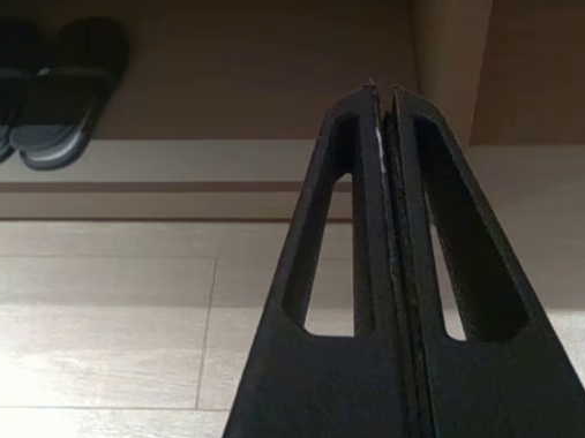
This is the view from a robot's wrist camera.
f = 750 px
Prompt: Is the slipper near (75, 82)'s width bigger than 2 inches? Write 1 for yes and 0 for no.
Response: 1

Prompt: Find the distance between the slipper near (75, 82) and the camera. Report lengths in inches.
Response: 39.1 inches.

